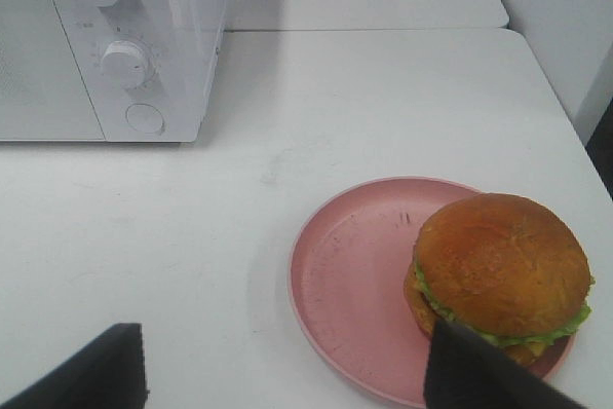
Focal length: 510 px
Operator: How far forward is the pink plate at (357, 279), measured from the fingertips along where the gripper points? (Unit: cm) No need to be exact. Just the number.
Robot: 28
Operator: Forward gap along the gripper's pointing direction between gripper tips and the burger? (Unit: cm) No need to be exact. Just the number.
Robot: 18
Operator: Should you shift left or right to be lined up with the pink plate?
Robot: right
Operator: If the gripper were to line up with the burger, would it shift left or right?
Robot: right
